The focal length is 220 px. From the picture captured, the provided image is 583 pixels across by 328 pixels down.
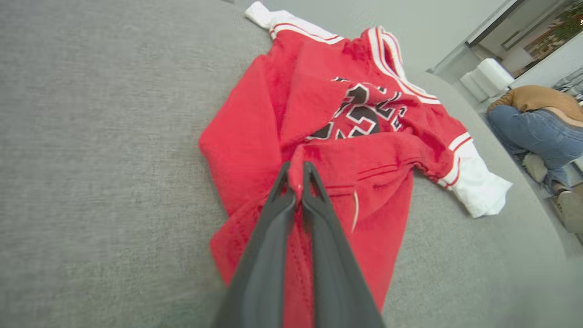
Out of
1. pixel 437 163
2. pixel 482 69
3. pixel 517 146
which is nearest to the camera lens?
pixel 437 163

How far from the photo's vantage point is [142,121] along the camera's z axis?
0.459 feet

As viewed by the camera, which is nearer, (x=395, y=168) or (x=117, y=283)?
(x=117, y=283)

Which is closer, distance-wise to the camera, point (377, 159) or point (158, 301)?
point (158, 301)

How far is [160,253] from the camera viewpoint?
111 millimetres

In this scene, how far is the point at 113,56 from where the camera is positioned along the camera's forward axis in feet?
0.509

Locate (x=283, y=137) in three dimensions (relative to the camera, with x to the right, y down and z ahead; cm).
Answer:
(-0.6, -1.3, 15.0)

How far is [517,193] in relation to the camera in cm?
37.1

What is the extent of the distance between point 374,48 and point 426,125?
12.6 cm

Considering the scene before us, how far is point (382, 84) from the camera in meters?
0.284

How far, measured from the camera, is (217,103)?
0.567ft

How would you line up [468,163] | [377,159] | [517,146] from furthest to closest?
[517,146] → [468,163] → [377,159]

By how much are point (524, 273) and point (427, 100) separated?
262 millimetres

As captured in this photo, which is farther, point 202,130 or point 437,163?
point 437,163

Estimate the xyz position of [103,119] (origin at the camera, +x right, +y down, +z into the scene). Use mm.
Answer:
(-114, -22, 130)

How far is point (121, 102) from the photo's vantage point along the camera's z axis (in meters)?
0.140

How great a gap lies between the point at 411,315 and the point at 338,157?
0.130m

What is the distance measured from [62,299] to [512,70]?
186.20 inches

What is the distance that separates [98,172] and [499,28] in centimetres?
482.3

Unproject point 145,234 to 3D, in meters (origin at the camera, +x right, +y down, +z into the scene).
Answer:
(-0.076, 0.040, 0.112)

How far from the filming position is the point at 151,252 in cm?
10.9

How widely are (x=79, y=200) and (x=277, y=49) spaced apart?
0.673 ft

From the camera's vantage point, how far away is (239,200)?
0.127 metres
